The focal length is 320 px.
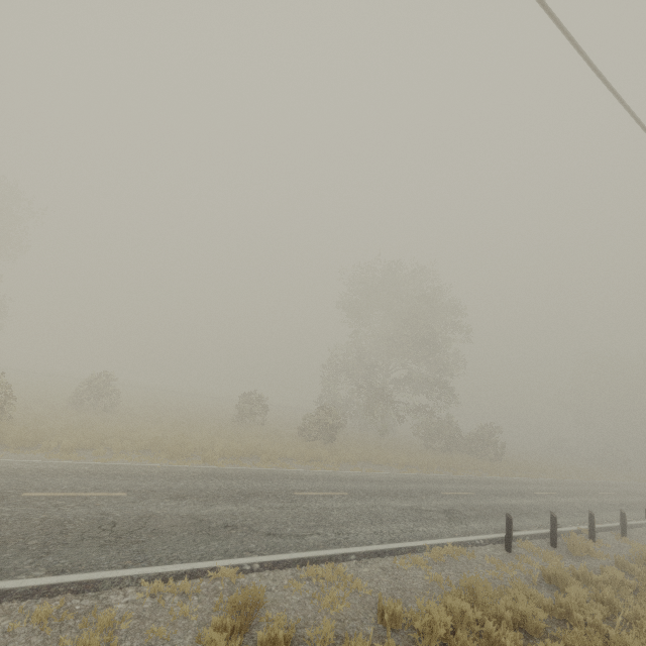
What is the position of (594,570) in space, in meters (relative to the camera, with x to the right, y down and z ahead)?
(8.00, 7.31, 9.53)

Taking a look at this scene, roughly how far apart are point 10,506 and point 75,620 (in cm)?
416

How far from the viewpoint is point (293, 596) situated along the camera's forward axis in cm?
614

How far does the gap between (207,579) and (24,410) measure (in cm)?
1821

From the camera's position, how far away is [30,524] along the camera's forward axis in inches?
263

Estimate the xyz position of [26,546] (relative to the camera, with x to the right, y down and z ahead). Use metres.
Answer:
(-5.48, 4.13, 5.97)

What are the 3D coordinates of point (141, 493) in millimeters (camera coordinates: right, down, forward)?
(-5127, 4813, 9141)

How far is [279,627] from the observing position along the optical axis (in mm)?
5289

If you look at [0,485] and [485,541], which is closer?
[0,485]

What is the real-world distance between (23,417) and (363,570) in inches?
724

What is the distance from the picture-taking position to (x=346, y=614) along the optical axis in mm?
5875

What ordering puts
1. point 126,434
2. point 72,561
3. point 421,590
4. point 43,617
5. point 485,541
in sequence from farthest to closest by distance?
1. point 126,434
2. point 485,541
3. point 421,590
4. point 72,561
5. point 43,617

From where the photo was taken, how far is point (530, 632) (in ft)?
20.2

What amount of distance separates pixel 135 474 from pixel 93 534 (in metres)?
4.26

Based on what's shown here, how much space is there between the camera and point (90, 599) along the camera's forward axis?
5.20 meters

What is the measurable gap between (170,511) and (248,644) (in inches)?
175

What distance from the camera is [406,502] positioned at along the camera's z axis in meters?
12.4

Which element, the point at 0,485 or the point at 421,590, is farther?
the point at 0,485

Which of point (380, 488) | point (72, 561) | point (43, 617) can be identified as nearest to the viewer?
point (43, 617)

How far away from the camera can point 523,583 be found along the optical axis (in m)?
7.90

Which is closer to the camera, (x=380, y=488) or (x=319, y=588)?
(x=319, y=588)
